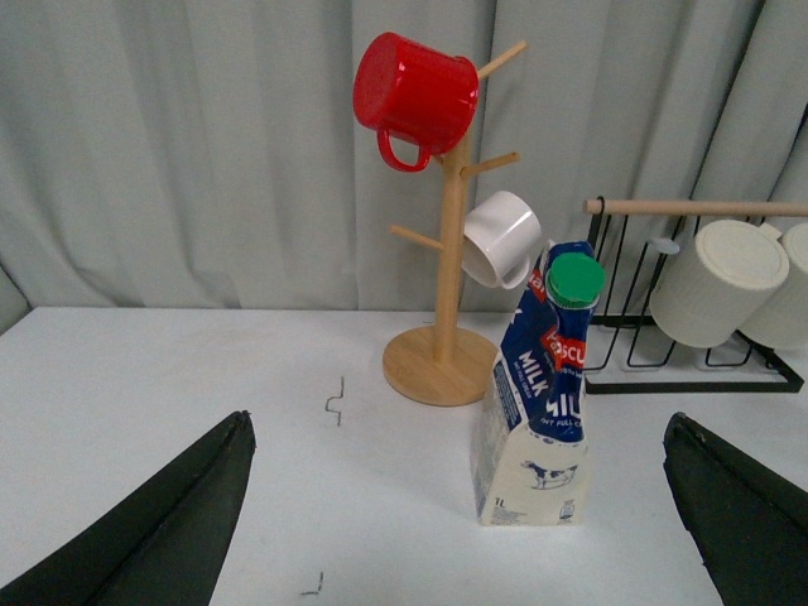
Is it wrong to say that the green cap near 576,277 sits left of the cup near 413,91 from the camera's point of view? Yes.
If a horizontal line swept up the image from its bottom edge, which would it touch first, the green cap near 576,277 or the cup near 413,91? The green cap.
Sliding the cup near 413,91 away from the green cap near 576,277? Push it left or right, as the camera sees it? Left.
